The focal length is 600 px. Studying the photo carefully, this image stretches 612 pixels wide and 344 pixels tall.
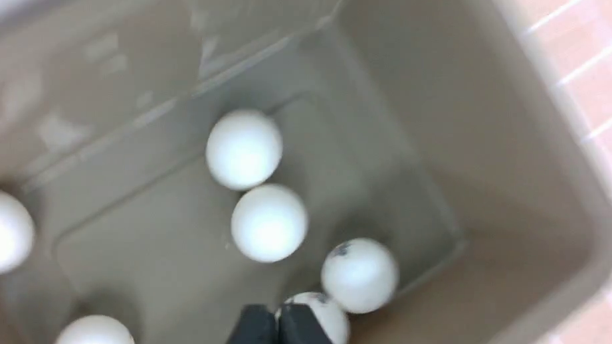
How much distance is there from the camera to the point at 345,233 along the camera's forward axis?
354mm

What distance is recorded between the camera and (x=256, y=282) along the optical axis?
0.337 m

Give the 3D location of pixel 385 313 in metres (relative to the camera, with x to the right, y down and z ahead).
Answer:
(0.046, 0.083, 0.350)

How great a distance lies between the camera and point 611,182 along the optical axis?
402mm

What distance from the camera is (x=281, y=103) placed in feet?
1.173

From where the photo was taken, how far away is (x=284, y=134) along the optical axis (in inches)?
13.95

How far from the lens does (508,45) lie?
11.59 inches

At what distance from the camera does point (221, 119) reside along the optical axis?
1.139 ft

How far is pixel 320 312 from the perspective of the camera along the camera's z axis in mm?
313

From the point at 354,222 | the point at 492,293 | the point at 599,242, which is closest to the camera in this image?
the point at 599,242

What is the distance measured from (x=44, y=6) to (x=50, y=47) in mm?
33

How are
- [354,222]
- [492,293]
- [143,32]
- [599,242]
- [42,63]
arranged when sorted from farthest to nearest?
[354,222] → [492,293] → [599,242] → [143,32] → [42,63]

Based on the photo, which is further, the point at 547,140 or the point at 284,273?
the point at 284,273

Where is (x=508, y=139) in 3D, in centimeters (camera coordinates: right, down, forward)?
(10.4, -1.6, 31.9)

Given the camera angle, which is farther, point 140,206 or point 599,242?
point 140,206

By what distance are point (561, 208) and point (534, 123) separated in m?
0.047

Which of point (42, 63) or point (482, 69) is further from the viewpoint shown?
point (482, 69)

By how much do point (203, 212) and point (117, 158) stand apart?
5.7cm

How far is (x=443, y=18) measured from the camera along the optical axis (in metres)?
0.313

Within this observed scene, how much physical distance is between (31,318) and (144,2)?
177 millimetres

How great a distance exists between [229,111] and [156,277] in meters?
0.104

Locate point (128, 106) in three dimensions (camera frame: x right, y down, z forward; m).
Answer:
(-0.092, -0.034, 0.308)

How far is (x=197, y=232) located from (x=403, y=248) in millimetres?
123
